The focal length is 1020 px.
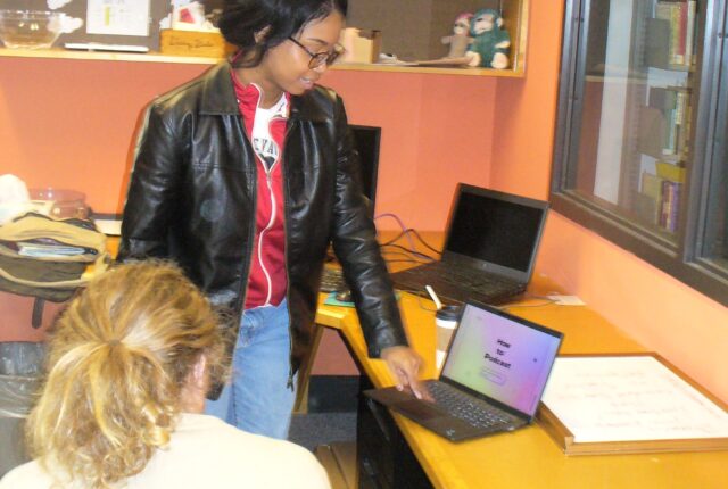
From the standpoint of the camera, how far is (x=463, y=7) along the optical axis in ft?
11.0

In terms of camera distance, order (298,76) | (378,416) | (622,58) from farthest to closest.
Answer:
(622,58) → (378,416) → (298,76)

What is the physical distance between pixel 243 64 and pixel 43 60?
1.55 m

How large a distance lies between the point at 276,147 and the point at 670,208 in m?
1.01

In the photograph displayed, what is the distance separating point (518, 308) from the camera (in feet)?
8.65

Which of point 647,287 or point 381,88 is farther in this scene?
point 381,88

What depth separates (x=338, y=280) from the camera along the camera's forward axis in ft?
9.19

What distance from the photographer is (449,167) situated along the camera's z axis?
356cm

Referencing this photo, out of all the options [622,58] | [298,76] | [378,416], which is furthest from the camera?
[622,58]

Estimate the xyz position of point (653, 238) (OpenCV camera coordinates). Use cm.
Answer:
(67, -1, 237)

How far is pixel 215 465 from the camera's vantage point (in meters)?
1.24

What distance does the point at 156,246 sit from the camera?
1.97 metres

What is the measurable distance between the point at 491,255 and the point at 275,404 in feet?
3.19

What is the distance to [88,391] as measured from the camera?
1180 mm

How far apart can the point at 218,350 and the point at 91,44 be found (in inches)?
77.8

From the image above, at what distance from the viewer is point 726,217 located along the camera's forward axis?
7.15 feet

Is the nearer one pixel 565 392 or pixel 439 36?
pixel 565 392

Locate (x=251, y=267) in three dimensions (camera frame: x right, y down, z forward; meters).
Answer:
(-0.22, 0.05, 2.03)

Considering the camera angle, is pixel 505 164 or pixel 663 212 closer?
pixel 663 212

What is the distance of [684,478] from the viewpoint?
1.69 metres

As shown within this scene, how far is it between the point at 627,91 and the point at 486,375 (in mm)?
1486

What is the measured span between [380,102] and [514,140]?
19.4 inches

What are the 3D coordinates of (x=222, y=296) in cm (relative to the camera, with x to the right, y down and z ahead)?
(-28, 10, 201)
